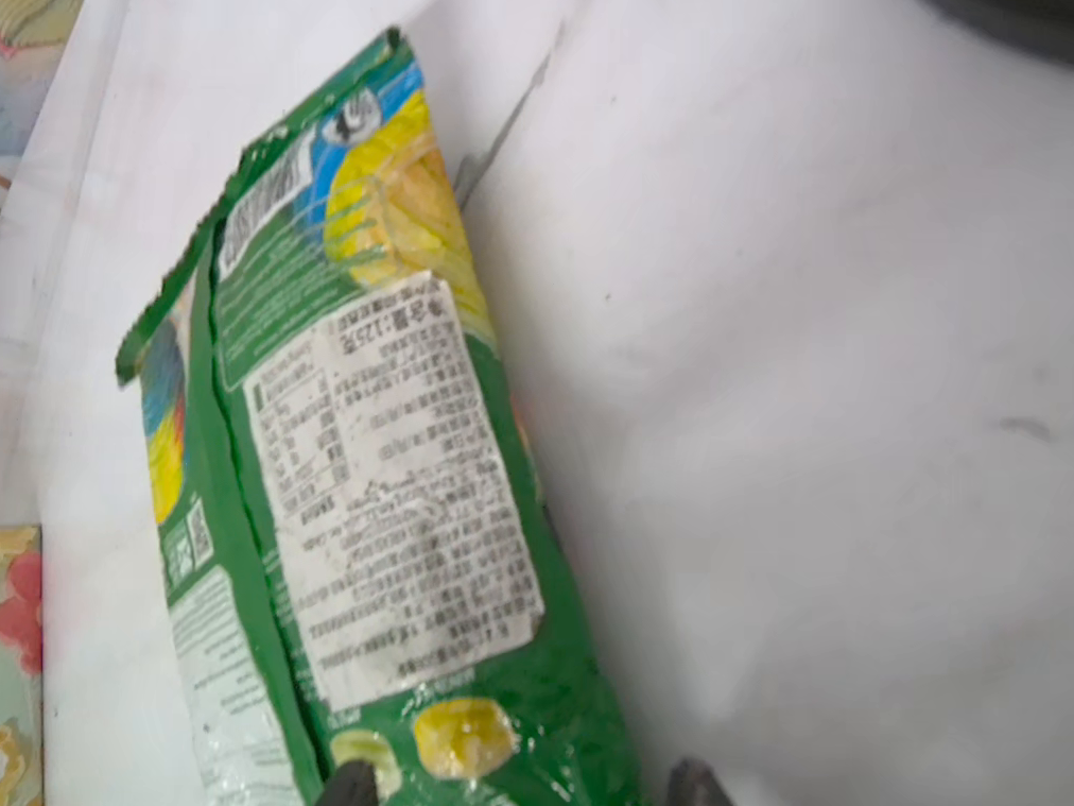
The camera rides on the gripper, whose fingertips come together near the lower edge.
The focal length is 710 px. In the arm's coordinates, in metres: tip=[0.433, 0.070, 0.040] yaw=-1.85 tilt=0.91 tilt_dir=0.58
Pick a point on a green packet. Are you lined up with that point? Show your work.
Green packet: pixel (381, 629)
Where the gripper would land if it went straight down: (536, 785)
Offset right in the picture ≈ -0.026 m
Offset up in the picture ≈ 0.018 m
Picture right, in the arm's axes = (cos(yaw), sin(yaw)) = (cos(-1.85), sin(-1.85)) = (-0.276, -0.961)
Picture up, in the arm's axes = (-sin(yaw), cos(yaw)) = (0.961, -0.276)
Move = offset right × picture right + offset up × picture up = -0.026 × (-0.276, -0.961) + 0.018 × (0.961, -0.276) = (0.024, 0.020) m
Target = tip + move = (0.433, 0.070) + (0.024, 0.020) = (0.457, 0.090) m
Distance to move = √(0.024² + 0.020²) = 0.031 m
Lined up (within 0.02 m)? 0.031 ≥ 0.02, so no
